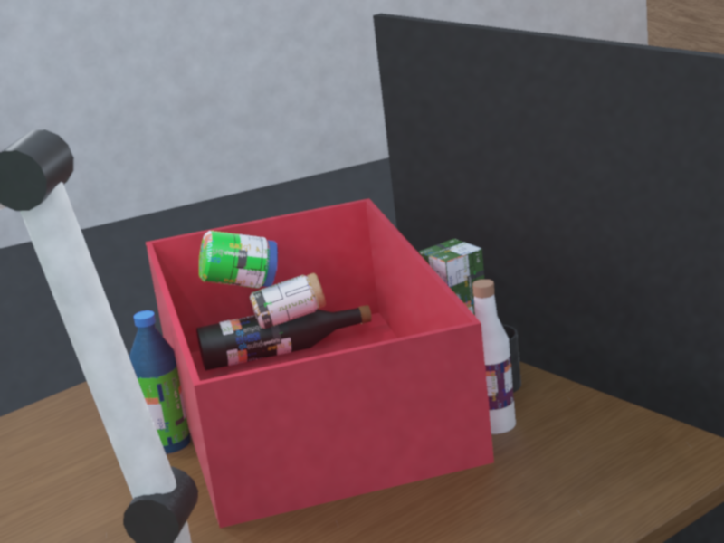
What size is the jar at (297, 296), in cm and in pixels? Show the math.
Physical span ~ 12.0 cm
Opposite edges: (254, 312), (322, 288)
Apparent span = sqrt((322 - 254)**2 + (312 - 288)**2) = 72 px
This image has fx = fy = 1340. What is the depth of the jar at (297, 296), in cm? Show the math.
Distance = focal length * physical span / apparent span = 1340 * 12.0 / 72 = 223.3 cm
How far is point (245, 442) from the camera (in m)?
1.813
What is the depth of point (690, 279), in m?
2.163
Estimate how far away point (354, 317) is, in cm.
234.5
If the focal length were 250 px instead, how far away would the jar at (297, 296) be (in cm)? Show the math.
Distance = focal length * physical span / apparent span = 250 * 12.0 / 72 = 41.7 cm
